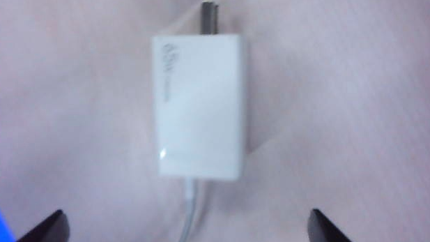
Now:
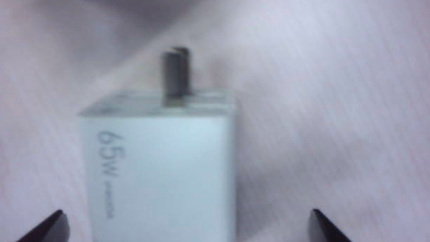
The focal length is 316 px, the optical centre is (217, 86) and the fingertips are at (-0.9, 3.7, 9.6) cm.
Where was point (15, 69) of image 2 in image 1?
[110, 23]
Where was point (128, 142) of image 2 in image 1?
[180, 51]
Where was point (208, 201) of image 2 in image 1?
[225, 89]
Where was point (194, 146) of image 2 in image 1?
[218, 52]
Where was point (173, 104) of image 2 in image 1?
[207, 33]
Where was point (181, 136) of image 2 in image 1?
[211, 46]
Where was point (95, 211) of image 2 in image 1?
[157, 97]
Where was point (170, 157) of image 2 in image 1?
[204, 60]
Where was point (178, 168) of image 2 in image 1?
[209, 67]
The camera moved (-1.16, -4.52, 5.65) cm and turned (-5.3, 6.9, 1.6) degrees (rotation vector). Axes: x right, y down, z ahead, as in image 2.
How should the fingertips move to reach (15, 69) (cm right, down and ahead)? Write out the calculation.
In image 1: (110, 23)
Lens distortion: small
With the camera's turn undone = (110, 23) rotated by (5.3, -6.9, -1.6) degrees = (60, -8)
Disparity in y = -8 - 69 = -77 px
Pixels from centre = -8 - 86 = -94 px
Depth = (focal length × move down - pixels from centre × move ahead) / disparity = (316 × (-4.52) - (-94) × 5.65) / (-77) = (-1428.32 - (-531.1)) / (-77) = -897.22 / (-77) = 11.7 cm
Right of the camera = (x - centre x) × depth / focal length = (15 - 217) × 11.7 / 316 = -7.5 cm
Down from the camera = (y - centre y) × depth / focal length = (69 - 86) × 11.7 / 316 = -0.6 cm
Offset = (right, down, depth) - fingertips = (-7.5, -0.6, 11.7) - (-0.9, 3.7, 9.6) = (-6.6, -4.3, 2.1) cm
Would closing now pinch that exact spot? no
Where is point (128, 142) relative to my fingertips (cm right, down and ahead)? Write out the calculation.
In image 1: (180, 51)
Lens distortion: small
With the camera's turn undone = (180, 51) rotated by (5.3, -6.9, -1.6) degrees = (138, 22)
Disparity in y = 22 - 142 = -120 px
Pixels from centre = 22 - 86 = -64 px
Depth = (focal length × move down - pixels from centre × move ahead) / disparity = (316 × (-4.52) - (-64) × 5.65) / (-120) = (-1428.32 - (-361.6)) / (-120) = -1066.72 / (-120) = 8.9 cm
Right of the camera = (x - centre x) × depth / focal length = (128 - 217) × 8.9 / 316 = -2.5 cm
Down from the camera = (y - centre y) × depth / focal length = (142 - 86) × 8.9 / 316 = 1.6 cm
Offset = (right, down, depth) - fingertips = (-2.5, 1.6, 8.9) - (-0.9, 3.7, 9.6) = (-1.6, -2.1, -0.7) cm
Would closing now pinch that exact spot? no
